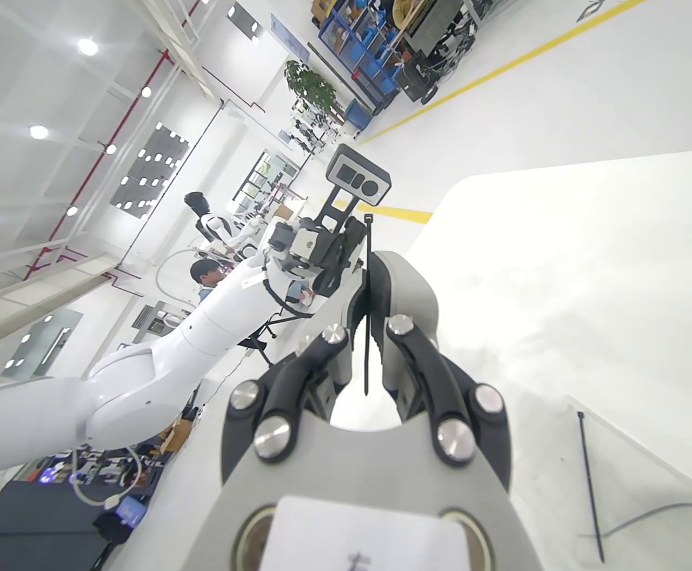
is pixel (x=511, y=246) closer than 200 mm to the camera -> No.
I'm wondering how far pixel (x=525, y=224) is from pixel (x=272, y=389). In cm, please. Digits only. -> 42.2
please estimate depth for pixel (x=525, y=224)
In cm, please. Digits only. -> 37.3
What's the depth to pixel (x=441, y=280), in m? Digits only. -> 0.440
